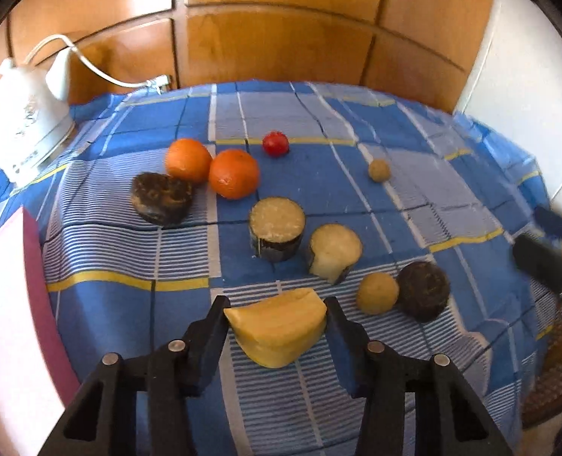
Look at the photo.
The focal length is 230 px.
nearer the camera, the surface at (x=422, y=327) or the surface at (x=187, y=178) - The surface at (x=422, y=327)
the surface at (x=346, y=340) distance from viewpoint - 3.1 inches
farthest of the surface at (x=262, y=92) and the surface at (x=471, y=248) - The surface at (x=262, y=92)
the surface at (x=238, y=187) z distance from camera - 6.6 inches
line length the surface at (x=238, y=187) to the surface at (x=471, y=248) - 9.3 inches
